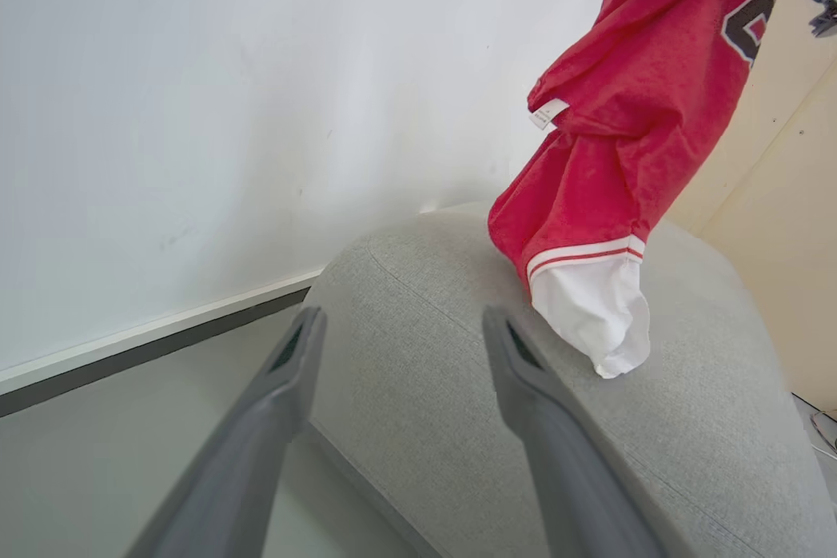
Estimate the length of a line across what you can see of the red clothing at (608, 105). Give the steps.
Real size ~ 13.3 cm
Opposite edges: (550, 68), (699, 165)
Size in pixels = sqrt((699 - 550)**2 + (165 - 68)**2) = 178 px
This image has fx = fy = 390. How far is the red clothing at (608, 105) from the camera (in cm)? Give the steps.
Distance = focal length * real size / size in pixels = 390 * 13.3 / 178 = 29.1 cm
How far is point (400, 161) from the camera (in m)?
0.79
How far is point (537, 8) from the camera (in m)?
0.83
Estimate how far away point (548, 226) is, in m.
0.34
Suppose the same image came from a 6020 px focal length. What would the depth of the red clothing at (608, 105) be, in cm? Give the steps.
Distance = focal length * real size / size in pixels = 6020 * 13.3 / 178 = 449.8 cm
